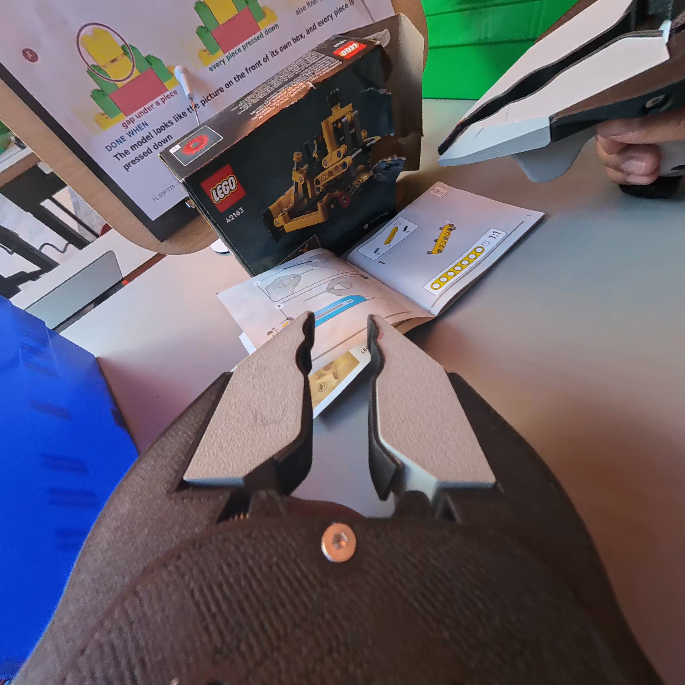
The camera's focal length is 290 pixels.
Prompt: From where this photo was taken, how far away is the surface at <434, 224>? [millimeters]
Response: The camera is 247 millimeters from the surface at <434, 224>.

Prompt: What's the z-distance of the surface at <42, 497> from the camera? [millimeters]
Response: About 123 millimeters from the camera.

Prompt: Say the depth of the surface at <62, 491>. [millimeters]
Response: About 135 millimeters from the camera.

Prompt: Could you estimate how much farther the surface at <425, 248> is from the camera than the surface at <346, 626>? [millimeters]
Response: by 194 millimeters

